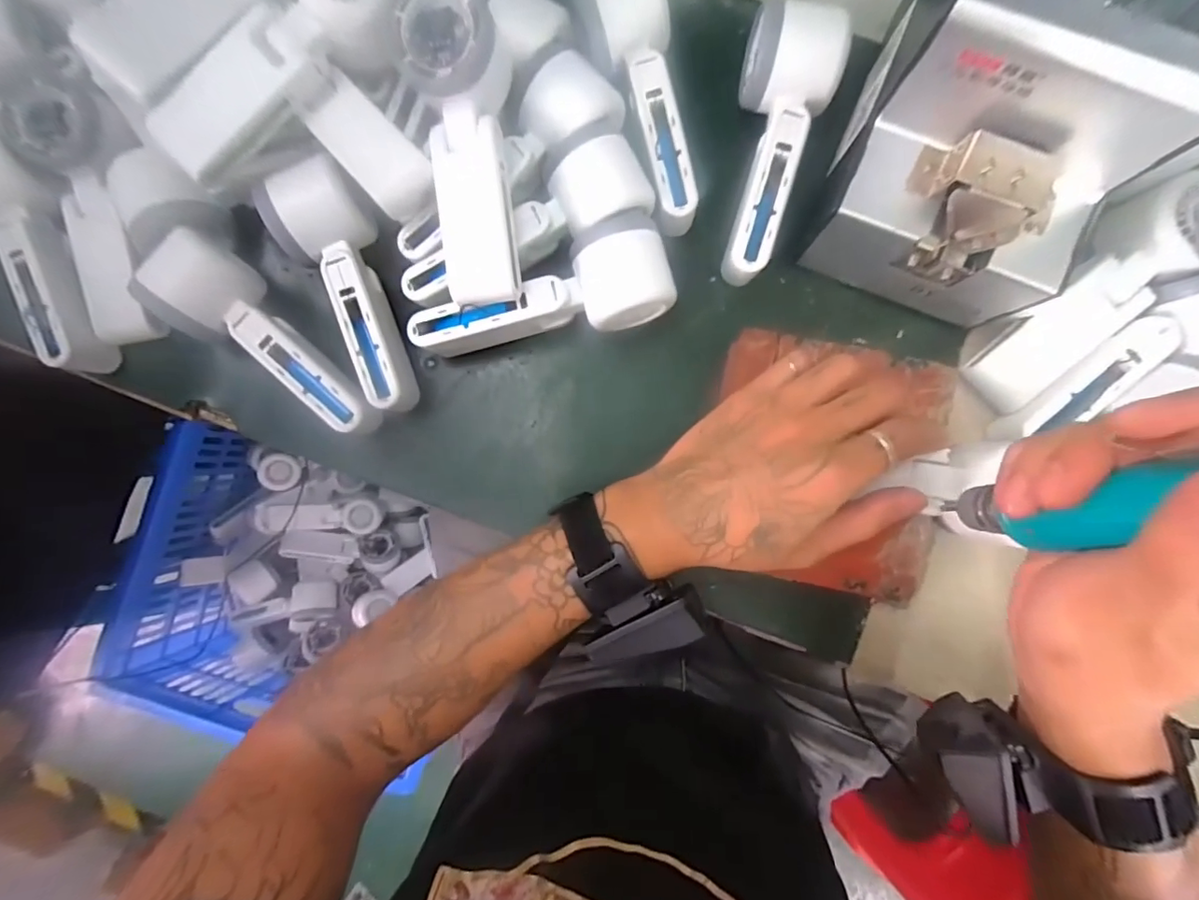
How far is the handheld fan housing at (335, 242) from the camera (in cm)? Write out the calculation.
Edges: (281, 169), (418, 402)
Physical size ≈ 17.5 cm
Size in the image = √((418 − 281)² + (402 − 169)²) = 270 px
Focal length ≈ 530 px
Distance = focal length × physical size / size in the image = 530 × 17.5 / 270 = 34.4 cm
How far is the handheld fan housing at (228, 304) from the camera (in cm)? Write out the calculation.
Edges: (145, 259), (382, 418)
Physical size ≈ 18.0 cm
Size in the image = √((382 − 145)² + (418 − 259)²) = 285 px
Distance = focal length × physical size / size in the image = 530 × 18.0 / 285 = 33.5 cm
